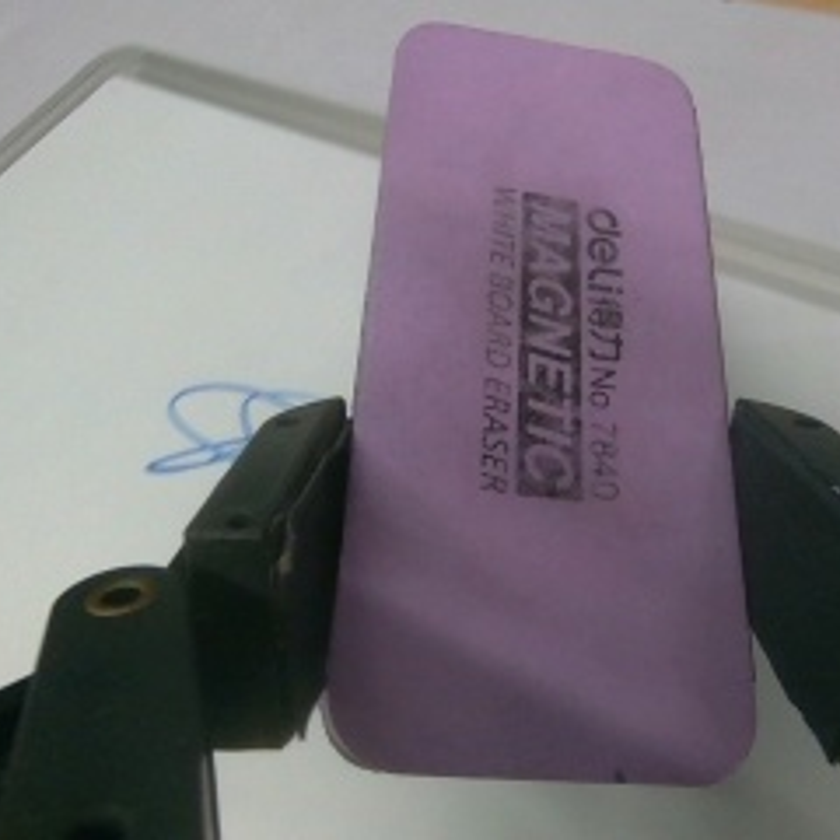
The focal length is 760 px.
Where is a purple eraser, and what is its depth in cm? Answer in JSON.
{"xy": [540, 656], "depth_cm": 8.5}
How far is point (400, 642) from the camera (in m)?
0.084
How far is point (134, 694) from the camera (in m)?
0.054
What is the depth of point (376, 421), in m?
0.093
